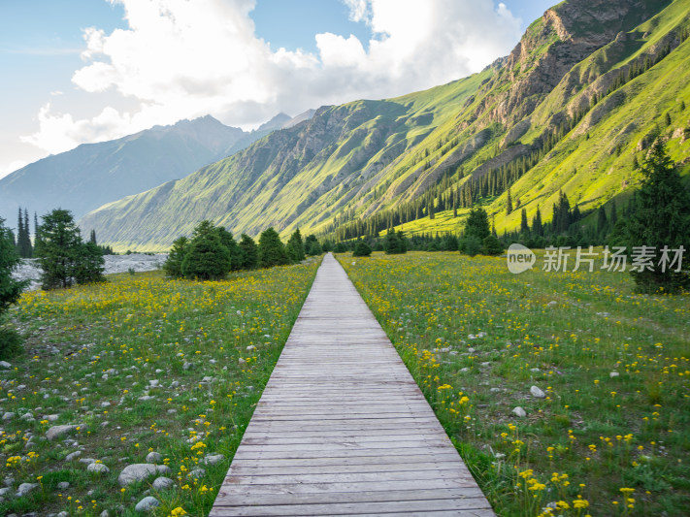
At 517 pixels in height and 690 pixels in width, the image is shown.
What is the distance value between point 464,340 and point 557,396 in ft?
14.2

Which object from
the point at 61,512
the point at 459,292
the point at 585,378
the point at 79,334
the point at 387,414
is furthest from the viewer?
the point at 459,292

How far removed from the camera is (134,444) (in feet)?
20.9

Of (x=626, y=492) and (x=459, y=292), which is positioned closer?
(x=626, y=492)

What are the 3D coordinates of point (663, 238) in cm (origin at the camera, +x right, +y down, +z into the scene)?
(1796, -114, 1976)

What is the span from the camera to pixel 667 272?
19.7 metres

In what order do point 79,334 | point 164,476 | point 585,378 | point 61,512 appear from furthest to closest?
point 79,334
point 585,378
point 164,476
point 61,512

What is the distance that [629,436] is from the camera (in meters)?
5.96

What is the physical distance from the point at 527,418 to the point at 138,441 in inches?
313

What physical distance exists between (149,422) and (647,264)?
988 inches

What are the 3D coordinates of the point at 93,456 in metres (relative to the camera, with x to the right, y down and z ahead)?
(-4.67, 3.67, 6.09)

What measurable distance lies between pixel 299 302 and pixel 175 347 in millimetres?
8626

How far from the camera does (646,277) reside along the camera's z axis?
2011 cm

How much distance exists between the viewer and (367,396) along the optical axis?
26.9ft

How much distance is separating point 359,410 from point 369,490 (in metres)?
2.35

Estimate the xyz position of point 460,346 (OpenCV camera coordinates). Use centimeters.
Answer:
(397, 307, 1183)

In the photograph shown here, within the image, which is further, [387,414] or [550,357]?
[550,357]

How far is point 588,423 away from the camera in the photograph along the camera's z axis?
686 centimetres

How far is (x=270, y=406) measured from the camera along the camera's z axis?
25.0 feet

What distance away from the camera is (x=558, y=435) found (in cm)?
661

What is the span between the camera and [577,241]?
79.1 meters

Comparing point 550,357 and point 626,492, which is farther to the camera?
point 550,357

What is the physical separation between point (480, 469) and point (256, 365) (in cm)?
697
